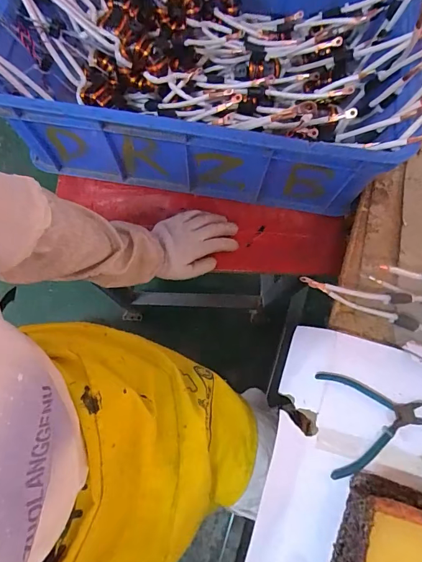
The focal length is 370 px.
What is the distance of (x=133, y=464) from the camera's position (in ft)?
1.541

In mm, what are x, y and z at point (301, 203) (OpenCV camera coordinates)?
(158, -138, 642)

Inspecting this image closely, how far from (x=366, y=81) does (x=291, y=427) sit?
0.522m

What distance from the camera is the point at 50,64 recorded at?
0.572 meters

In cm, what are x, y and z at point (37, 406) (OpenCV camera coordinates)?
(-12.9, 9.2, 28.3)

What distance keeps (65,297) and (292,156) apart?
0.816m

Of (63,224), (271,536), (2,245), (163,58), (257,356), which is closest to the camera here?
(2,245)

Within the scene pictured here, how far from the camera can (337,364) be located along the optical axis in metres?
0.526

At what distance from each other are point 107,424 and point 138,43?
536 millimetres

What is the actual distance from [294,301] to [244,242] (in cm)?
52.2

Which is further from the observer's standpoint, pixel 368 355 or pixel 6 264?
pixel 368 355

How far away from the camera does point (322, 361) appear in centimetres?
52.7

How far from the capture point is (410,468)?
0.504 metres

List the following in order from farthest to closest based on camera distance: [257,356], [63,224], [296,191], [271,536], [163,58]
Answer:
1. [257,356]
2. [296,191]
3. [163,58]
4. [271,536]
5. [63,224]

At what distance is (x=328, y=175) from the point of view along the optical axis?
1.753 feet

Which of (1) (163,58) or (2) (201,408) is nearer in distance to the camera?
(2) (201,408)

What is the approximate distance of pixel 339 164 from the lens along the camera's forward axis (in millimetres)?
488

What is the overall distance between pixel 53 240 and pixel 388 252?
0.496 meters

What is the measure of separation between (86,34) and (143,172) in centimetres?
22.8

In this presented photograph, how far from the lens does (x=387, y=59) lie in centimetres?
53.5

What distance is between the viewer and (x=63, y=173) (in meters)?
0.668

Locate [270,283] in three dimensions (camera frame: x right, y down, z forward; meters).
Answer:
(0.173, 0.004, 1.098)

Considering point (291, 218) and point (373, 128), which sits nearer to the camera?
point (373, 128)
